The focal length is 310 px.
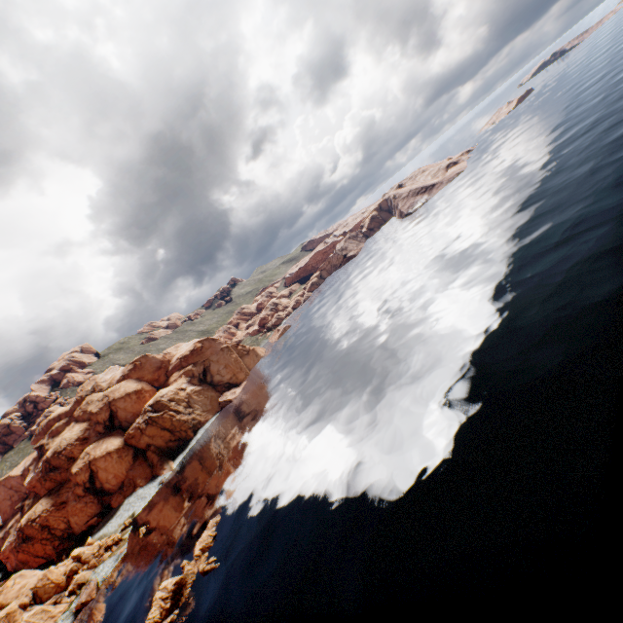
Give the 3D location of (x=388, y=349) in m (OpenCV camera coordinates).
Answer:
(12.41, 6.16, 49.94)

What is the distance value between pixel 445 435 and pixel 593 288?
20646mm

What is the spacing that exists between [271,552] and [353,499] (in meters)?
11.1

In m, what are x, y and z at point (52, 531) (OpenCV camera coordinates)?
(-66.10, 56.18, 79.38)

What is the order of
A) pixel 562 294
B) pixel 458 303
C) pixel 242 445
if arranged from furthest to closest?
pixel 242 445
pixel 458 303
pixel 562 294

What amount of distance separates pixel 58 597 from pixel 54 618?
10.2 feet

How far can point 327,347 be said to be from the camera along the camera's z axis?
234 feet

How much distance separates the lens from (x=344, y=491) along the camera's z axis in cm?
3256

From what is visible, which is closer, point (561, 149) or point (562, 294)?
point (562, 294)

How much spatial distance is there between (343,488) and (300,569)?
7978mm

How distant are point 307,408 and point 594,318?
4016 centimetres

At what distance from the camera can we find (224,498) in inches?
1935

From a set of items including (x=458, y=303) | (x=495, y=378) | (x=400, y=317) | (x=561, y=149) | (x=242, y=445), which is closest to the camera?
(x=495, y=378)

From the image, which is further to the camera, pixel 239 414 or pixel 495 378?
pixel 239 414

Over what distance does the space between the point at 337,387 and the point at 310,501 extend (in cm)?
1971

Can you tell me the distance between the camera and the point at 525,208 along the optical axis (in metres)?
56.1

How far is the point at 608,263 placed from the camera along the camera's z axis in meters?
31.9

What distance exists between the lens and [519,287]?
39.1 metres

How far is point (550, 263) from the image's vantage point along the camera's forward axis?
38562 millimetres

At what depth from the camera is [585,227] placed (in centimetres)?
3938

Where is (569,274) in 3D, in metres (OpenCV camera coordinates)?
(28.60, -4.04, 34.47)

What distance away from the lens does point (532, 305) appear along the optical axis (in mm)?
34812
